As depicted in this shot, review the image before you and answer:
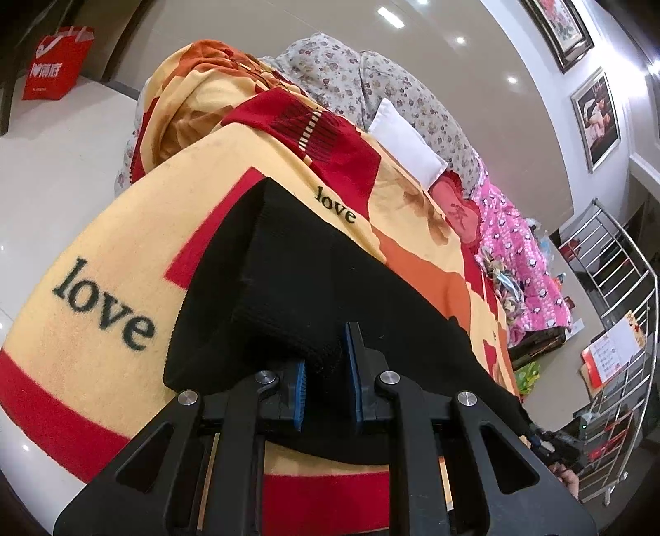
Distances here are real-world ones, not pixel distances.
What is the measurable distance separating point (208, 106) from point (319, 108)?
173 mm

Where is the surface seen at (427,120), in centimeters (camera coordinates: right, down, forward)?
(43.8, -64.5, 89.9)

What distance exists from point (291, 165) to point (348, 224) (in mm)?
98

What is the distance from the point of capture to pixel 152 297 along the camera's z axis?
101mm

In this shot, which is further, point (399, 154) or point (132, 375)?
point (399, 154)

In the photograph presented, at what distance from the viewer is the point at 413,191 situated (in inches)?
16.13

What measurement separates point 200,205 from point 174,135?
0.276 metres

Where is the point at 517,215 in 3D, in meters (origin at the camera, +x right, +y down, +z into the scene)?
(1.263, -0.357, 1.308)

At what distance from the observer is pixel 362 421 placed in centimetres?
6.2

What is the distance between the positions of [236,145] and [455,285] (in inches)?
15.51

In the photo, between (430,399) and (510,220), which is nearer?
(430,399)

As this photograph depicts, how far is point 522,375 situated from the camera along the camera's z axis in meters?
1.414

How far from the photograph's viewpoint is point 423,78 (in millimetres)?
963

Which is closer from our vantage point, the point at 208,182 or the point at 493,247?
the point at 208,182

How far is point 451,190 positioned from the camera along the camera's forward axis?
104.5 centimetres

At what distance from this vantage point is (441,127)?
92.5 cm

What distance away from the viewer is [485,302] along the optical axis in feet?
1.646
